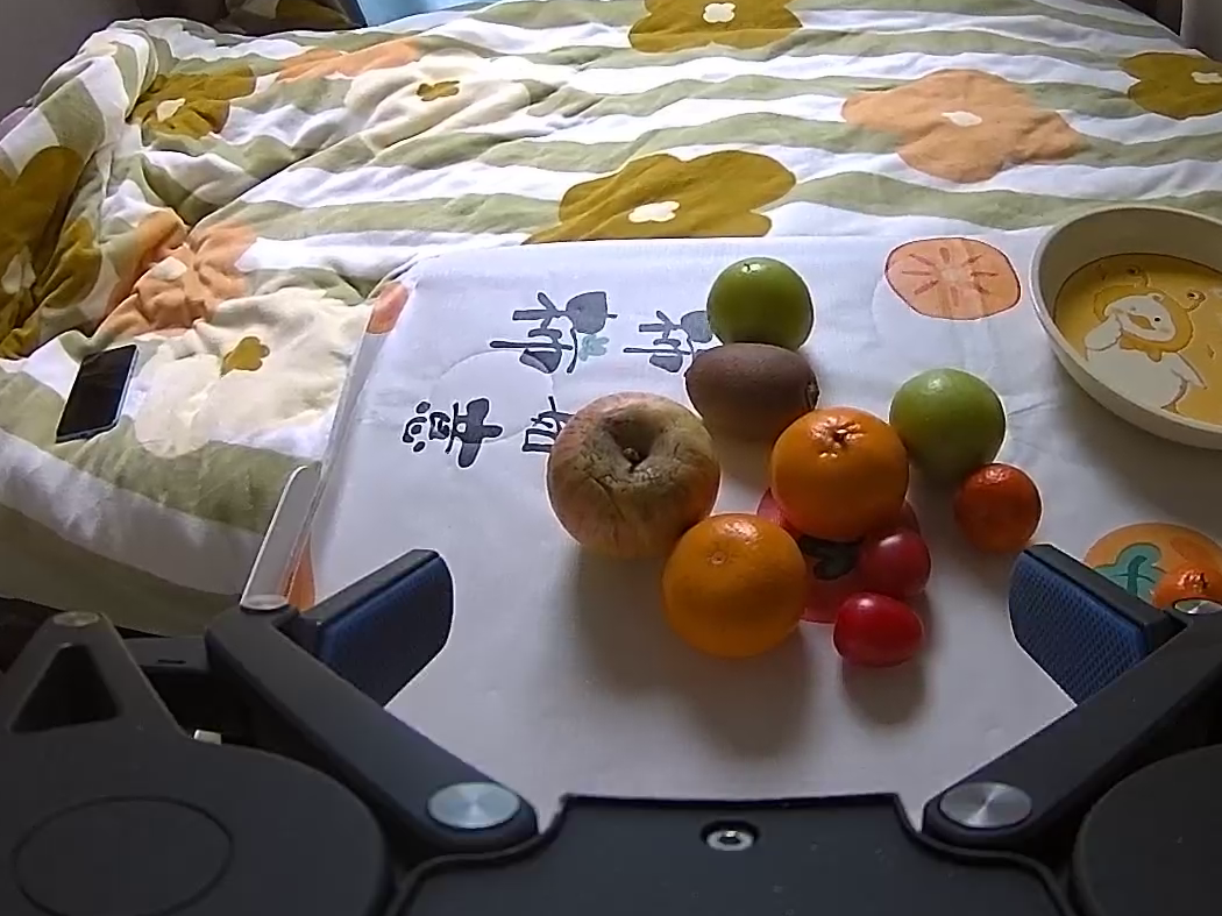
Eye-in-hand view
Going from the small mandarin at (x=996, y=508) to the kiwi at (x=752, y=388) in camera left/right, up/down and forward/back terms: 4in left, 2in up and 2in forward.
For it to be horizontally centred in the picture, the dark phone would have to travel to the right.
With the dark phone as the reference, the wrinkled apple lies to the right in the picture.
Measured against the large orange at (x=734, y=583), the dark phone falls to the left in the image.
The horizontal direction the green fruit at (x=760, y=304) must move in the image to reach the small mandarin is right.
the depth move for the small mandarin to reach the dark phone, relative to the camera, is farther
